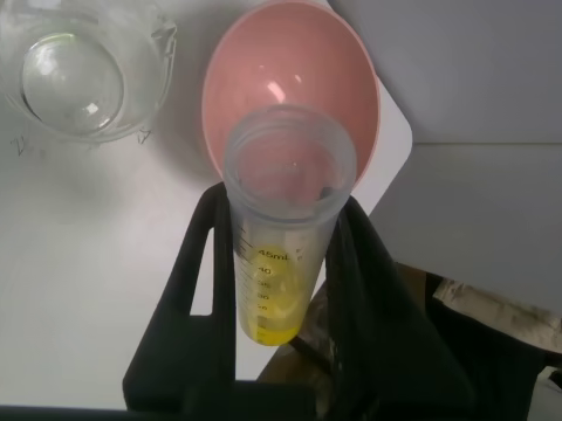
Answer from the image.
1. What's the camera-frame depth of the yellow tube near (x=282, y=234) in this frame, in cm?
I'd estimate 10.2 centimetres.
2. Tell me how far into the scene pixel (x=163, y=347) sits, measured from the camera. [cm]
Maybe 7.2 centimetres.
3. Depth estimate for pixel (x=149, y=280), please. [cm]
Its depth is about 30.3 centimetres.
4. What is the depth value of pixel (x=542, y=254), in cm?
I'd say 49.6 centimetres.
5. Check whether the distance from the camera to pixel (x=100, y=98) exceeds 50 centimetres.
No.
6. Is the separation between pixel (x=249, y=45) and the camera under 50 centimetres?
Yes.
